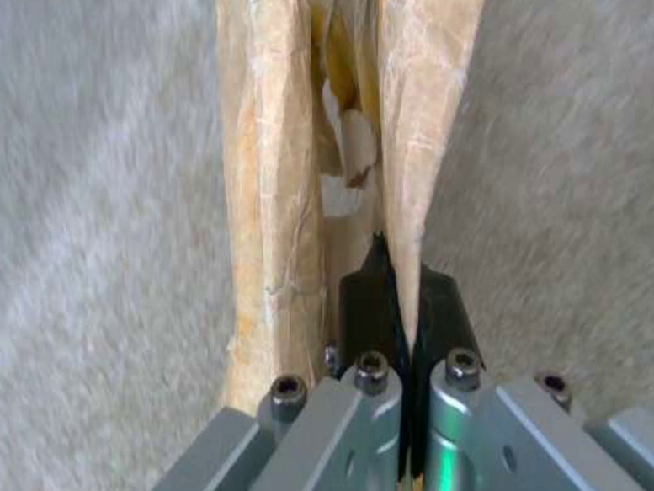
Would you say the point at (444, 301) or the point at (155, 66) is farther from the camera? the point at (155, 66)
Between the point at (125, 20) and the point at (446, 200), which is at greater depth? the point at (125, 20)
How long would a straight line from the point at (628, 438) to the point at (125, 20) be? 30.3cm
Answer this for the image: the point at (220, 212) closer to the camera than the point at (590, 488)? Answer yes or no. no
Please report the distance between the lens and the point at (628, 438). 6.8cm
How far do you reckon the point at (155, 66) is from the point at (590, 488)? 27.6cm
